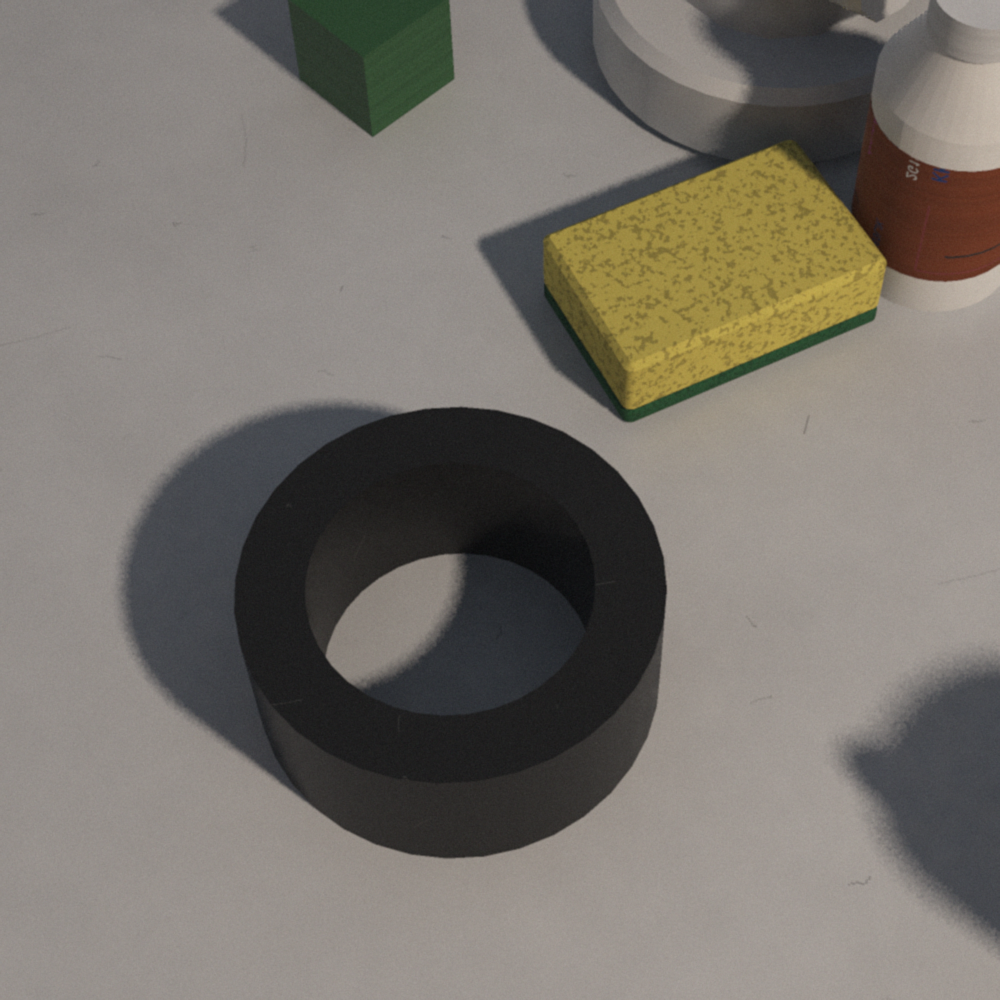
* **the sponge at (711, 279) depth (from camera):** 24.1 in.
* **farther from camera (point (765, 155) vs point (634, 715)):** Point (765, 155).
* **distance from camera to point (648, 533):** 21.4 in.
* **point (529, 546) ↔ the sponge at (711, 279) distance:** 4.0 in.
* **nearer of point (499, 66) and point (735, 332):** Point (735, 332).
* **spatial distance point (323, 956) to point (735, 332):** 8.5 in.
